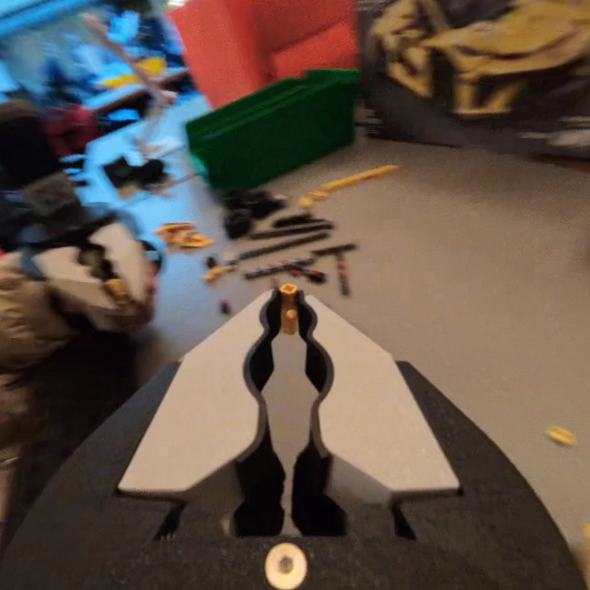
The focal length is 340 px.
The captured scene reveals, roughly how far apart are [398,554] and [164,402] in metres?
0.059

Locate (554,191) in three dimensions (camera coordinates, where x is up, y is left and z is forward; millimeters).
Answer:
(103, -265, 366)

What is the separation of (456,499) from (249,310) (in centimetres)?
8.1

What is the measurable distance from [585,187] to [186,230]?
0.501 metres

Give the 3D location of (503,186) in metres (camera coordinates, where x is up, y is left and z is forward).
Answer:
(0.117, -0.232, 0.399)

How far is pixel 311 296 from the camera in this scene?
0.417 ft

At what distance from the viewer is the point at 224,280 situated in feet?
1.368

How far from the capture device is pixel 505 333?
24.9cm

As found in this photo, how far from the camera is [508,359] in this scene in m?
0.231

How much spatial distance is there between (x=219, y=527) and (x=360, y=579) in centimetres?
2.4

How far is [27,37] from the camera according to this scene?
505.8 centimetres

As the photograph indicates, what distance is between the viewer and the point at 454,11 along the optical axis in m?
0.436

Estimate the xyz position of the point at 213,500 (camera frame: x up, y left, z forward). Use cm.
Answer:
(-4.0, 1.6, 6.2)

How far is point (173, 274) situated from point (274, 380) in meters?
0.256

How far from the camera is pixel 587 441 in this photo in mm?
180

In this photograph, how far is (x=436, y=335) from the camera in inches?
10.43

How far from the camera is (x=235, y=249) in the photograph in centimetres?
47.0
